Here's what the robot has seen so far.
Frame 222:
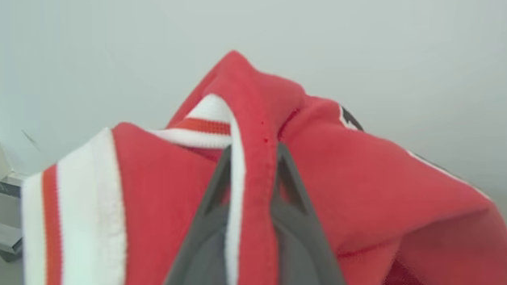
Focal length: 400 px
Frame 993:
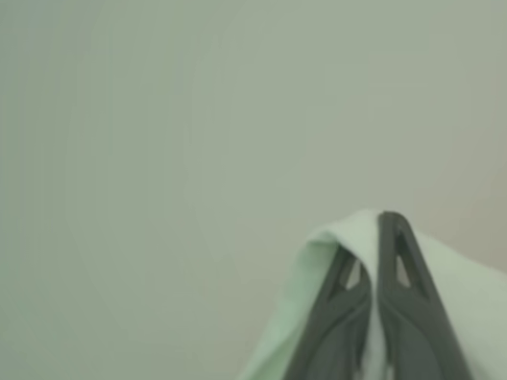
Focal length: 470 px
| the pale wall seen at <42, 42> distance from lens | 28 cm |
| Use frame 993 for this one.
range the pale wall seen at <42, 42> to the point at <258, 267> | 16 cm |
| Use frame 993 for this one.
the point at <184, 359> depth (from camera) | 25 cm |
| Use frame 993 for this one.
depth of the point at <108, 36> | 28 cm |
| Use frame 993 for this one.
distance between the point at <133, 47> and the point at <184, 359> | 17 cm |
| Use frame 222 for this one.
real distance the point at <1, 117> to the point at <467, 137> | 78 cm |
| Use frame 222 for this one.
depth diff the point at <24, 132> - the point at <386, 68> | 27 cm |
